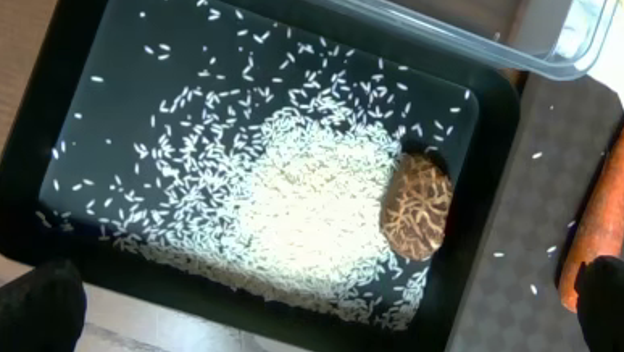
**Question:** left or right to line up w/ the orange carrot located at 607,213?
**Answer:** Right.

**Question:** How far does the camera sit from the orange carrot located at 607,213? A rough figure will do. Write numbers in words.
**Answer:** Three hundred thirty-two millimetres.

